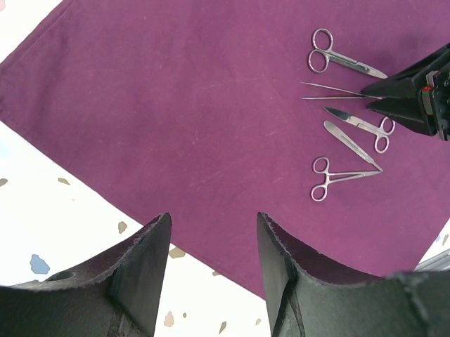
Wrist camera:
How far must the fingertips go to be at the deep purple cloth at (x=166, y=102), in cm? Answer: 14.3 centimetres
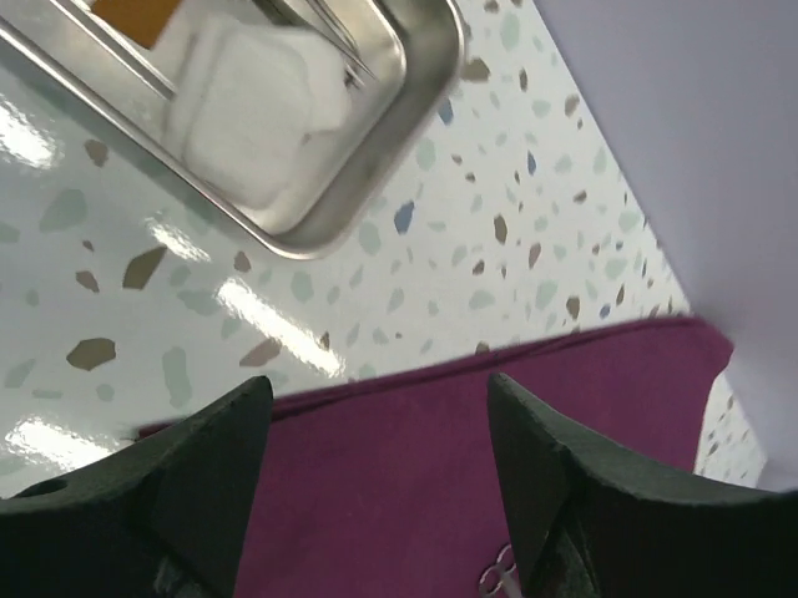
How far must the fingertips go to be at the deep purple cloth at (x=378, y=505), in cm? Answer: 20.6 centimetres
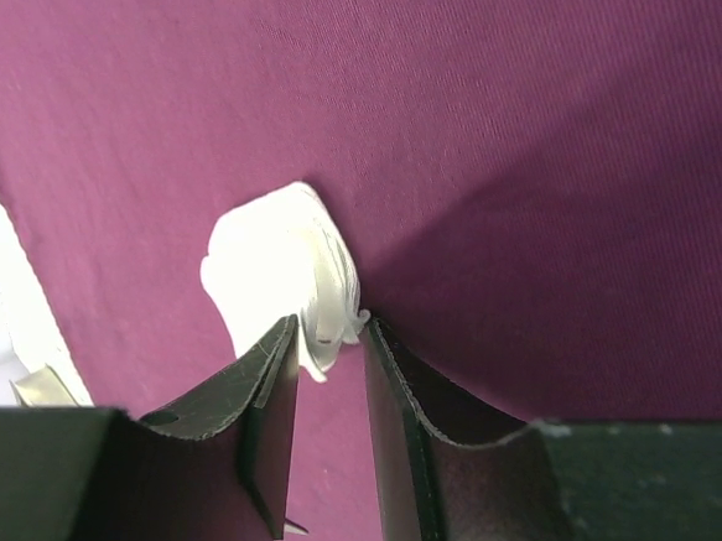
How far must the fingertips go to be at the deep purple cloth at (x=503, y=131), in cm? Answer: 7.9 centimetres
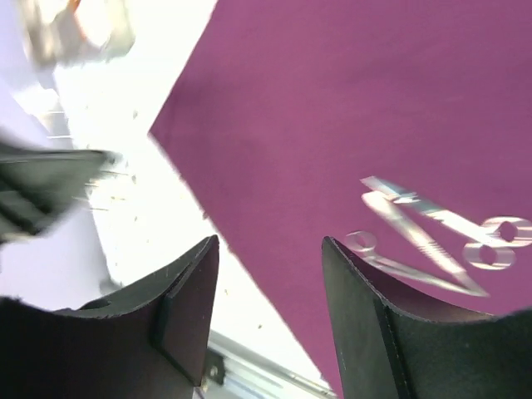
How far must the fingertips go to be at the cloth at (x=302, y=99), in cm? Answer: 22.0 centimetres
